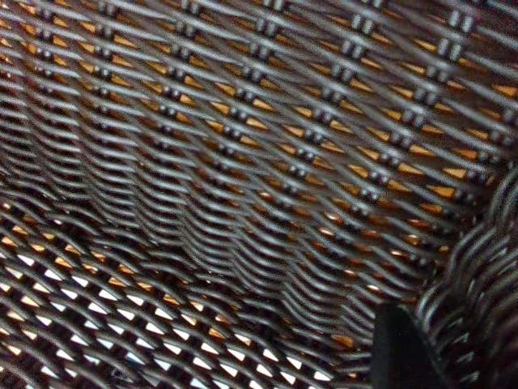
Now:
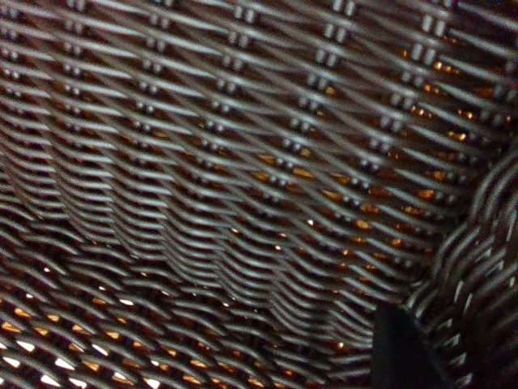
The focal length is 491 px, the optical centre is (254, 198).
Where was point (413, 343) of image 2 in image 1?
on the gripper
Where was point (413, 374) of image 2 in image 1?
on the gripper
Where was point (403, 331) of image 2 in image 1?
on the gripper
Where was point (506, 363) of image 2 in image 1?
on the gripper
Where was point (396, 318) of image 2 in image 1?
on the gripper
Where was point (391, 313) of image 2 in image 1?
on the gripper
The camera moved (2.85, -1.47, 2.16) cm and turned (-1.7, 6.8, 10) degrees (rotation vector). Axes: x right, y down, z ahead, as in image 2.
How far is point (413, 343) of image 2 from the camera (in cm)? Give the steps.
Match in image 1: it moves with the camera, so can't triangulate
Depth ≈ 10.0 cm
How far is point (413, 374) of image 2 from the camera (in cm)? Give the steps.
Match in image 1: it moves with the camera, so can't triangulate
Depth ≈ 9.0 cm
